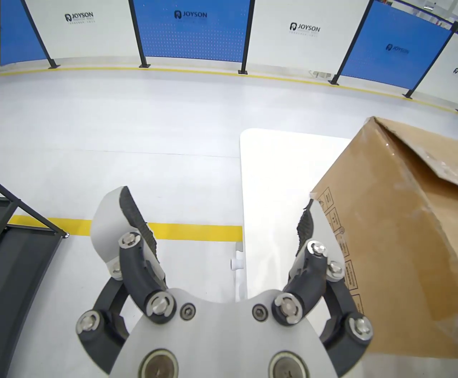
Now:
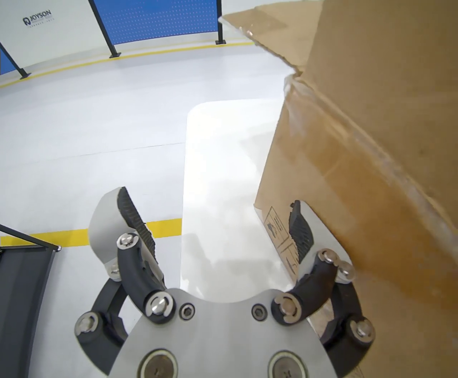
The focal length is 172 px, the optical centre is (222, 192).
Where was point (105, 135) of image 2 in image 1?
[127, 136]
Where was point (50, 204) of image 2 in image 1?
[64, 191]
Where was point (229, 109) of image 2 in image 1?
[271, 137]
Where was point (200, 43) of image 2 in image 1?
[224, 70]
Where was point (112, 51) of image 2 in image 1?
[143, 61]
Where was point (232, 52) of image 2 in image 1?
[252, 83]
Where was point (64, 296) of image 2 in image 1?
[65, 284]
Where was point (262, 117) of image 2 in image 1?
[296, 147]
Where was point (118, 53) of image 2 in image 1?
[148, 65]
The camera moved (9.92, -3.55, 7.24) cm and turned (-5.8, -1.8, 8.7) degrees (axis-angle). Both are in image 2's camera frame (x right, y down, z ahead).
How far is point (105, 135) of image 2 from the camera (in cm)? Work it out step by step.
In image 1: (127, 136)
Lens distortion: too large to triangulate
Estimated depth ≈ 133.0 cm
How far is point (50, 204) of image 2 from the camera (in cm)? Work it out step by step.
In image 1: (64, 191)
Lens distortion: too large to triangulate
Estimated depth ≈ 102.6 cm
